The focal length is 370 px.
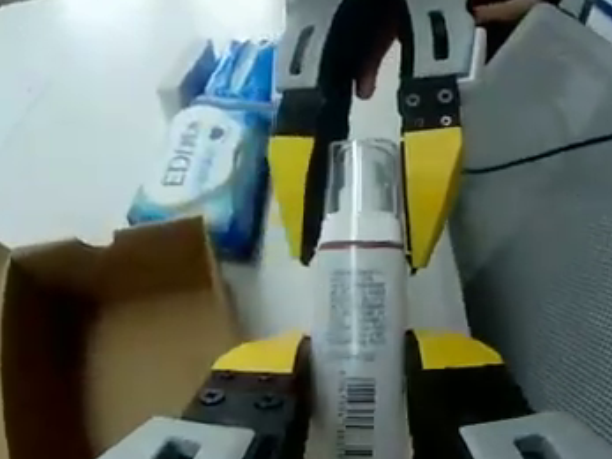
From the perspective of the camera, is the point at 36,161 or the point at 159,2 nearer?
the point at 36,161

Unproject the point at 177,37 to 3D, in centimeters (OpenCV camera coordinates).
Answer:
(-22.4, -30.8, 53.9)

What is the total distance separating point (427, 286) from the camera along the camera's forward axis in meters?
0.305

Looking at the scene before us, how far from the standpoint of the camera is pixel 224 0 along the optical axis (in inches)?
25.25

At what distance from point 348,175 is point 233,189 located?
17.9 centimetres

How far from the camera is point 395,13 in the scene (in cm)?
15.3

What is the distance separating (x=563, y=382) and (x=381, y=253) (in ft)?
0.743

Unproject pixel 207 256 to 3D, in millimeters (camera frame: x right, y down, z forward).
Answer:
(-70, 20, 259)

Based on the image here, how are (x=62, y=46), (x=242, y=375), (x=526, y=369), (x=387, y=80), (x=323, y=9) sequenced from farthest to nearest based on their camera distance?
(x=62, y=46)
(x=387, y=80)
(x=526, y=369)
(x=323, y=9)
(x=242, y=375)

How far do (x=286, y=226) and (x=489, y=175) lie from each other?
0.270m

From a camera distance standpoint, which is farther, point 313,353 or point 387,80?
point 387,80

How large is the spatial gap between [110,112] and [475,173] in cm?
44.6

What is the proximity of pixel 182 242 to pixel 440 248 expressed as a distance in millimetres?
222

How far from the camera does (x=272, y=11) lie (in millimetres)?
608

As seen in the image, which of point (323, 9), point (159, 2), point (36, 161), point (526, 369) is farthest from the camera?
point (159, 2)

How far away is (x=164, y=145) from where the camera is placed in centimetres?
30.2

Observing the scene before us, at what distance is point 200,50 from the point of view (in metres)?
0.400

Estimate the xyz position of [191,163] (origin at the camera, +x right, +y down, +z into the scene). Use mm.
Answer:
(-93, -51, 289)

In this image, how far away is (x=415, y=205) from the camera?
12.1 centimetres

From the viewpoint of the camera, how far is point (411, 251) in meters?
0.122

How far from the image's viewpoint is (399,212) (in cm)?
12.0

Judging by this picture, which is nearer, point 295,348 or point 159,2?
point 295,348

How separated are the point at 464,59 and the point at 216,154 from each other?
0.220 m
